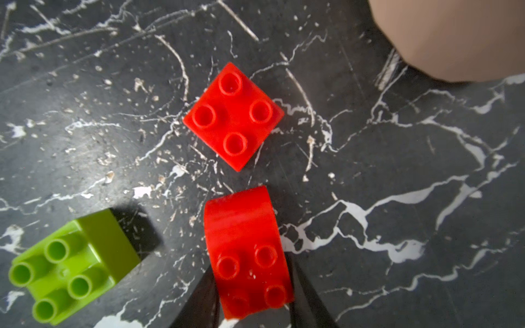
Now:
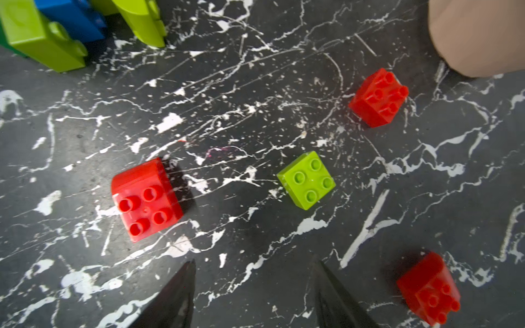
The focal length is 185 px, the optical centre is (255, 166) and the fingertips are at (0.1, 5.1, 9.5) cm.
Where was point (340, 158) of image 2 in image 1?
[175, 220]
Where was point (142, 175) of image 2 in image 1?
out of view
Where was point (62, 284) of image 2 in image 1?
out of view
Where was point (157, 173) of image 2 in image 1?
out of view
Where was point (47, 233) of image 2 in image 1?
out of view
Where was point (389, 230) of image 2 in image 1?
out of view
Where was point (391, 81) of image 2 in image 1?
[233, 92]
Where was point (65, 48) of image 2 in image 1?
out of view
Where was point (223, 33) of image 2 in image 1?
out of view
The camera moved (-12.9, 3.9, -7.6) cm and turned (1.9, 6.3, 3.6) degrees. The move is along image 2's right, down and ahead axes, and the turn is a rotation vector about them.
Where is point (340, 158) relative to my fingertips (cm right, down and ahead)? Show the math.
In image 1: (175, 220)
Lens distortion: small
With the camera's turn undone = (175, 220) rotated by (-1.9, -6.3, -3.6) degrees = (153, 236)
Shift in x = 153 - 340 = -187 px
Pixels from centre = 153 - 255 = -102 px
Depth = (focal length * move right - pixels from centre * move ahead) / shift = (185 * (-12.9) - (-102) * (-7.6)) / (-187) = (-2386.5 - 775.2) / (-187) = -3161.7 / (-187) = 16.9 cm
Right of the camera = (x - centre x) * depth / focal length = (340 - 255) * 16.9 / 185 = 7.8 cm
Down from the camera = (y - centre y) * depth / focal length = (158 - 166) * 16.9 / 185 = -0.7 cm
From the fingertips = (right, down, depth) - fingertips = (7.8, -0.7, 16.9) - (0.1, 5.1, 9.5) = (7.7, -5.8, 7.4) cm
Between the fingers? no
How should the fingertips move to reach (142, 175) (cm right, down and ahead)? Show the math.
In image 1: out of view, so can't triangulate
Depth by eye ~ 12.7 cm
Right of the camera = (x - centre x) * depth / focal length = (142 - 255) * 12.7 / 185 = -7.8 cm
Down from the camera = (y - centre y) * depth / focal length = (175 - 166) * 12.7 / 185 = 0.6 cm
From the fingertips = (right, down, depth) - fingertips = (-7.8, 0.6, 12.7) - (0.1, 5.1, 9.5) = (-7.9, -4.5, 3.2) cm
Between the fingers? no
